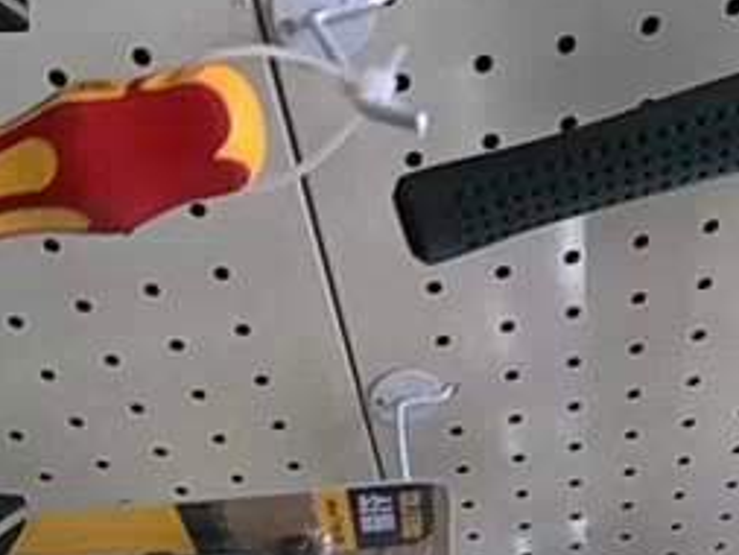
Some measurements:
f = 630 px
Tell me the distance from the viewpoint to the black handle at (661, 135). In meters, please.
0.153 meters.
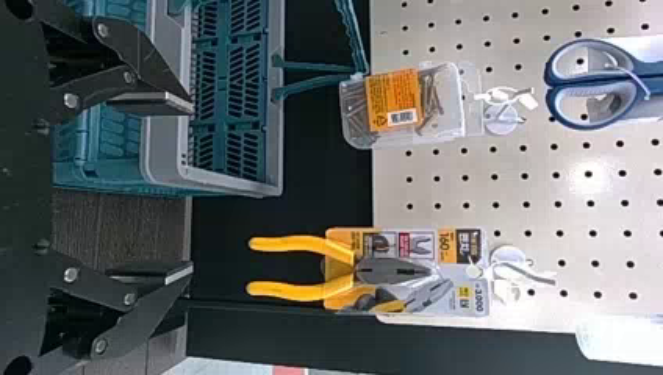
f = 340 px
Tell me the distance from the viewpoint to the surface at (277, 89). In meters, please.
0.436 meters.
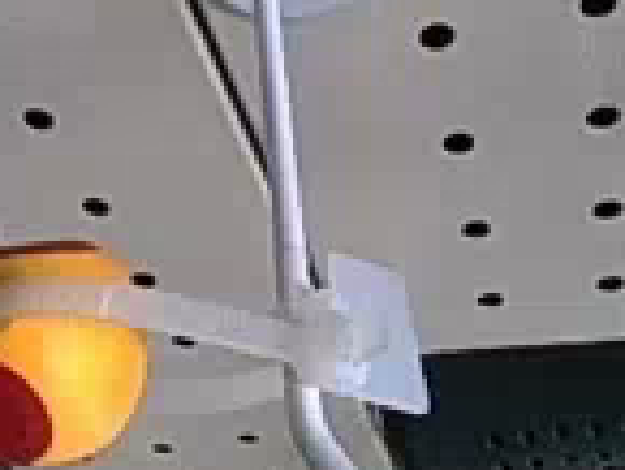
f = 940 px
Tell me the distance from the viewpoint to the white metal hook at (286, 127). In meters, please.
0.132 meters.
